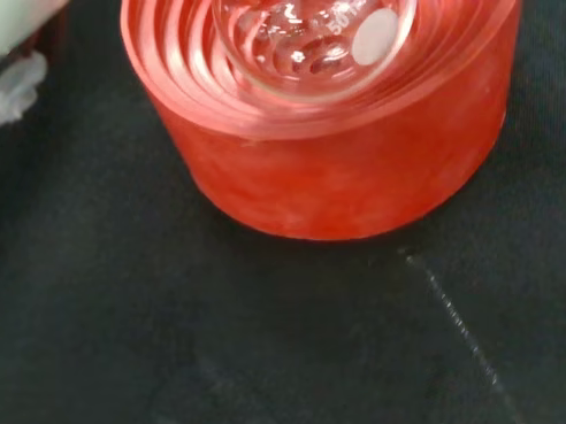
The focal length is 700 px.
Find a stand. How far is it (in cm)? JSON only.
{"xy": [341, 149], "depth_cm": 15.1}
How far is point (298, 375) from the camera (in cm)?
17.5
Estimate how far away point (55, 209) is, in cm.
21.9
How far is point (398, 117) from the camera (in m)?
0.146
